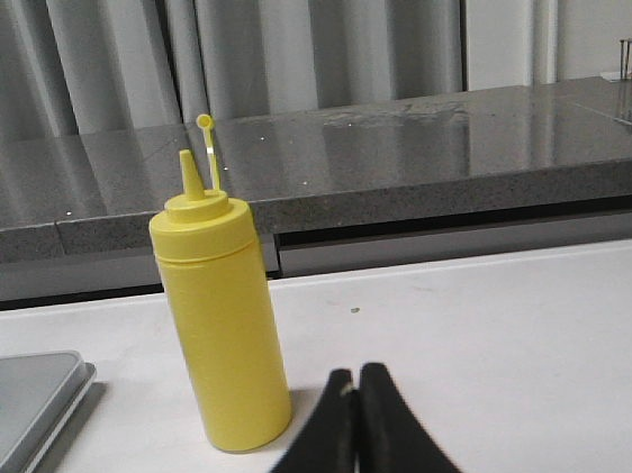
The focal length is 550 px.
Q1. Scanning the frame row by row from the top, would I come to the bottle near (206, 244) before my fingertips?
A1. Yes.

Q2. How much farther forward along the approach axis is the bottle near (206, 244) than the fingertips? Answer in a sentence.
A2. Ignoring sideways offset, the bottle near (206, 244) is ahead of the fingertips along the gripper's pointing direction by 19.9 cm.

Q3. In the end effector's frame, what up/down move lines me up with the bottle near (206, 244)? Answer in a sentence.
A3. The up/down offset of the bottle near (206, 244) from the tool axis, in the gripper's frame, is 3.3 cm down.

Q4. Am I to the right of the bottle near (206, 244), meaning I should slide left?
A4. Yes.

